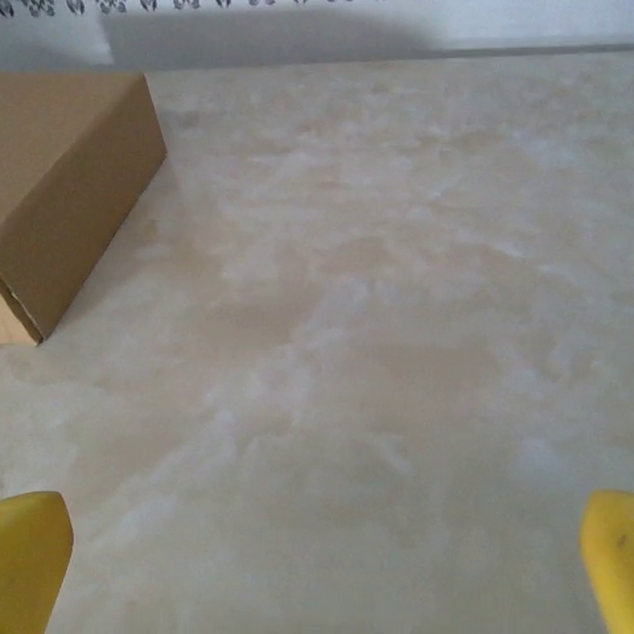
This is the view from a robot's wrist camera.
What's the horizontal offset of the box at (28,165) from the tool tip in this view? Close to 13.3 cm left.
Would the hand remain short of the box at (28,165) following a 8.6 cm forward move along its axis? Yep
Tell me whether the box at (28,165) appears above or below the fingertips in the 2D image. The box at (28,165) appears above the fingertips in the 2D image.
